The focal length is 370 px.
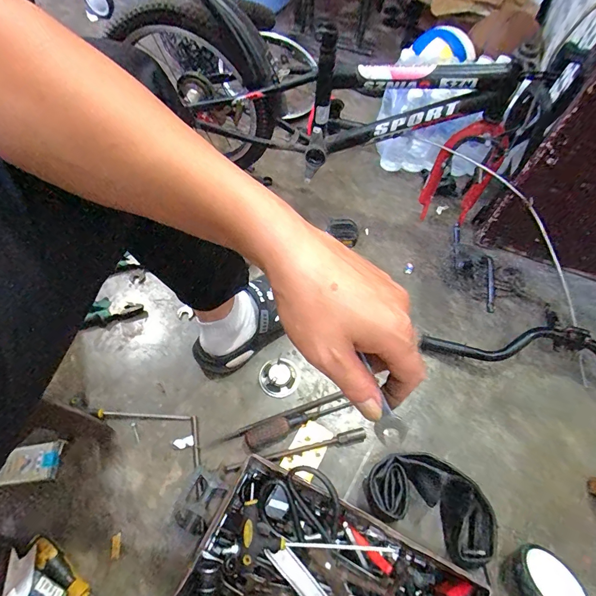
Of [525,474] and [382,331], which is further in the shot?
[525,474]

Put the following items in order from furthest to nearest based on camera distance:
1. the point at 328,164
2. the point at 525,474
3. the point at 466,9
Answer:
the point at 466,9, the point at 328,164, the point at 525,474

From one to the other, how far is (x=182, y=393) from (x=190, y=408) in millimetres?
31

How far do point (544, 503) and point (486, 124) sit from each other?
70.0 cm

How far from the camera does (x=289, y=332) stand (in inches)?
9.20

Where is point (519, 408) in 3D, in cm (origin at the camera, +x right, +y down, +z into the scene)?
(42.3, 21.1, 70.9)

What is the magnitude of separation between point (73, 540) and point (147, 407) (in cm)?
21.1

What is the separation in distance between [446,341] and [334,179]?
54.0cm

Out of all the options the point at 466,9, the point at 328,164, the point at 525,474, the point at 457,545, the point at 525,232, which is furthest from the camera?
the point at 466,9

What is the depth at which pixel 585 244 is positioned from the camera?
0.850 metres

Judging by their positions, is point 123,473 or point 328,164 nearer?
point 123,473

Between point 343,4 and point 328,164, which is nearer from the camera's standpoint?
point 328,164

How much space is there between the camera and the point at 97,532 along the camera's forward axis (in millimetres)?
568

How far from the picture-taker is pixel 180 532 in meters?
0.570

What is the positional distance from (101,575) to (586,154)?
1050 mm

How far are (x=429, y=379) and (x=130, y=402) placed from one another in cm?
56.1

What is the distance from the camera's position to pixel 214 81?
779 mm

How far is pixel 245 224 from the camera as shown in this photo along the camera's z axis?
0.713 feet

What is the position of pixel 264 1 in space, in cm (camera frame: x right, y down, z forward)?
(-10.3, -90.7, 113.1)

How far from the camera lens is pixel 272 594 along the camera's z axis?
500 mm

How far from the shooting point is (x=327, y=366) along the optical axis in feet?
0.758

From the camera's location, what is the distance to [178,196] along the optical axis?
22.1cm

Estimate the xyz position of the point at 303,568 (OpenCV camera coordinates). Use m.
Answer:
(0.007, 0.373, 0.509)
